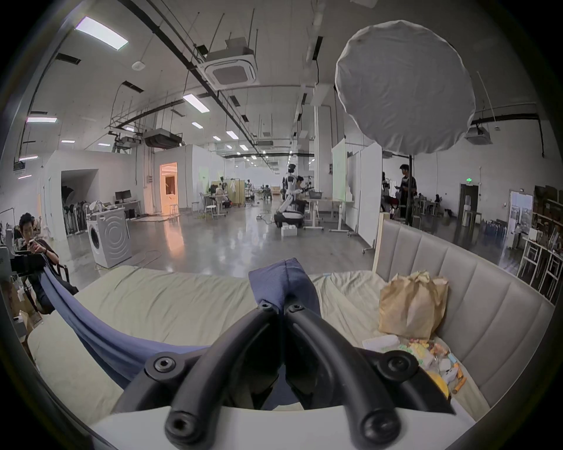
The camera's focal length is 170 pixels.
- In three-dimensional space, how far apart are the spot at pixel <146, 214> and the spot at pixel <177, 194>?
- Approximately 1694 mm.
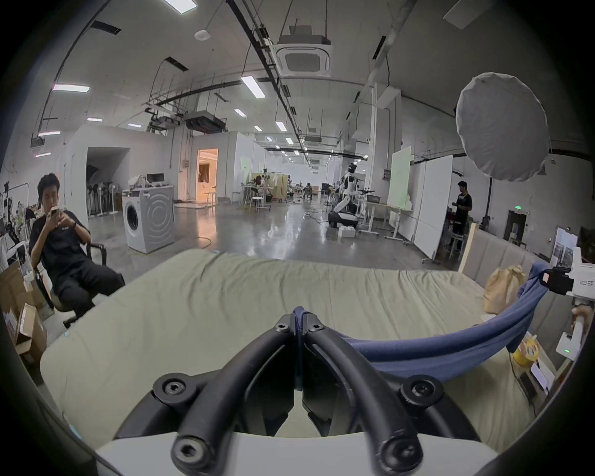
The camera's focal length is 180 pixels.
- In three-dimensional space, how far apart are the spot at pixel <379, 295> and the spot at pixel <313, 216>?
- Approximately 4539 mm.
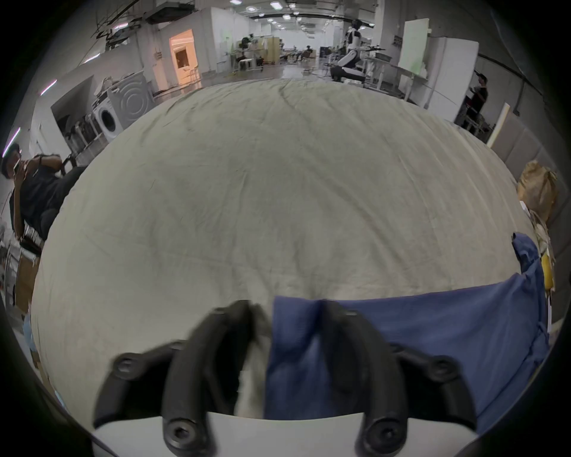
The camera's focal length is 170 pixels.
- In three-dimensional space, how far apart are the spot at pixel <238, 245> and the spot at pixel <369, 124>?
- Approximately 315 mm.
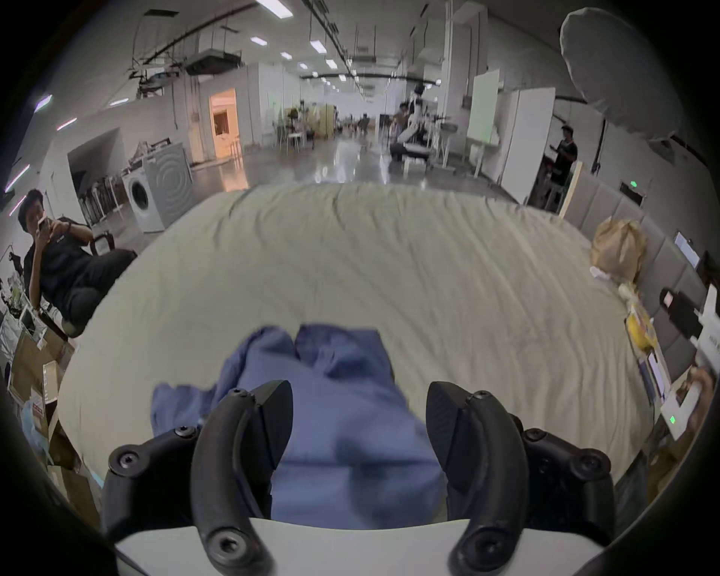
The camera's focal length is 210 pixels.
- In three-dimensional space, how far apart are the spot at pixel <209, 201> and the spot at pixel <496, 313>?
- Approximately 1116 mm.
